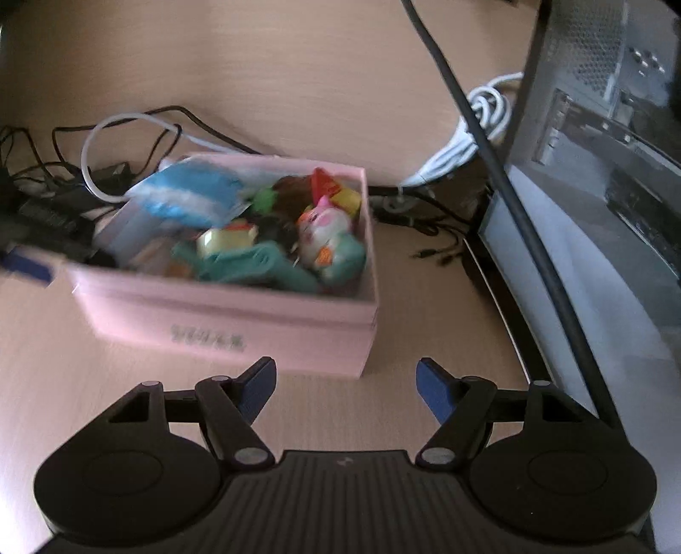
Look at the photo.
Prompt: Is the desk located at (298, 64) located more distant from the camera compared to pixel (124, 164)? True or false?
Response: false

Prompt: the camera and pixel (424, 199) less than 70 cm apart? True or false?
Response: true

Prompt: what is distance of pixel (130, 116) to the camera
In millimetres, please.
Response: 284 mm

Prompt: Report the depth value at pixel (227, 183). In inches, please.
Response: 9.4 in

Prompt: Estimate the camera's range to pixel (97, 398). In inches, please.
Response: 6.8 in

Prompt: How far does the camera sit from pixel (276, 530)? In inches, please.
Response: 1.4 in

